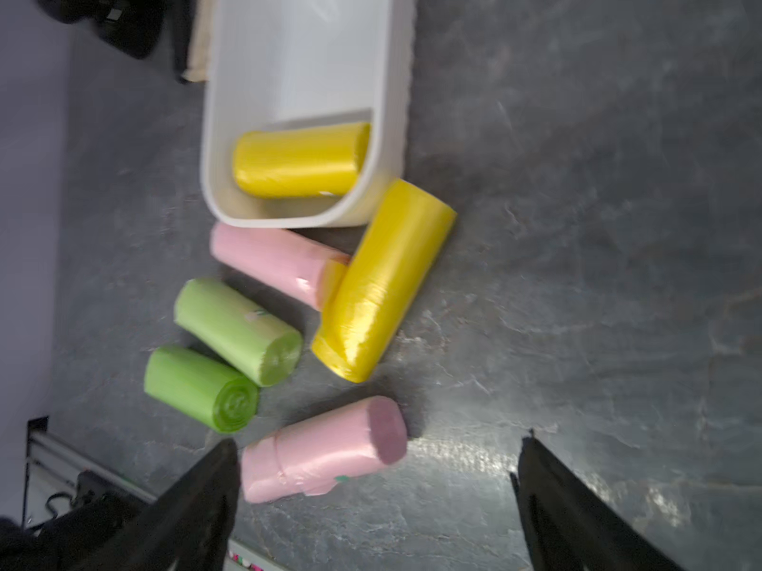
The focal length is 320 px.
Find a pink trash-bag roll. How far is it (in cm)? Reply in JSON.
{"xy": [352, 441], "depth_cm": 20.7}
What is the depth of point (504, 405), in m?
0.209
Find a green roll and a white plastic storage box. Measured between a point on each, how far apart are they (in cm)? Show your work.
Green roll: pixel (250, 338), depth ≈ 26.0 cm
White plastic storage box: pixel (311, 62), depth ≈ 29.8 cm
Difference across the image ≈ 23.6 cm
Depth difference = 29.8 − 26.0 = 3.8 cm
Straight-line distance = √(difference across the image² + depth difference²) = √(23.6² + 3.8²) = 23.9 cm
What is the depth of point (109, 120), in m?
0.472
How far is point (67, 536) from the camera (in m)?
0.355
